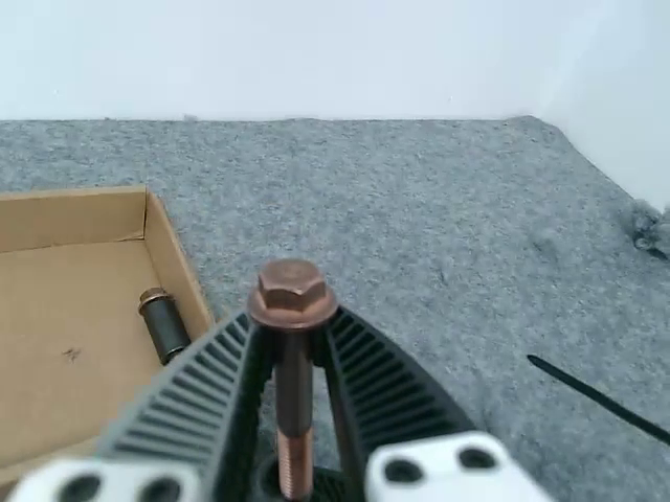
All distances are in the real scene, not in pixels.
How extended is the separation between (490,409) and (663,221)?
353mm

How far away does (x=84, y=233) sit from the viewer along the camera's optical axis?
11.19 inches

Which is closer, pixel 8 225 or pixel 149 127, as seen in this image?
pixel 8 225

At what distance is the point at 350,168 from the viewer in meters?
0.451

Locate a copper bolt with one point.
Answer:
(294,303)

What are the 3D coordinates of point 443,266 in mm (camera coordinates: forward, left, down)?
(389, -90, 11)

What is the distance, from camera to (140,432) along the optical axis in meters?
0.086

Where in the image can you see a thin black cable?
(600, 398)

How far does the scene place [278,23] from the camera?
0.403 m

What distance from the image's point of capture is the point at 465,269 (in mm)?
395

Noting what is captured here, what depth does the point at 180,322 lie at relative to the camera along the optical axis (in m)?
0.259

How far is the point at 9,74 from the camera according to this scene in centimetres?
33.1

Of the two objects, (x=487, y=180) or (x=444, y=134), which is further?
(x=444, y=134)

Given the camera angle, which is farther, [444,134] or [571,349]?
[444,134]

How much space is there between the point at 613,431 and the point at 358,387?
30.8cm

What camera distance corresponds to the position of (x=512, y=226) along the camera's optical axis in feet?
1.525

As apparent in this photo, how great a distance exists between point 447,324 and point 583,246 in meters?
0.224

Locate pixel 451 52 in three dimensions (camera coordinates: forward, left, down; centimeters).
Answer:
(52.5, -13.0, -22.2)

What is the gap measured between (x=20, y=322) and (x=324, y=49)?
1.108 feet
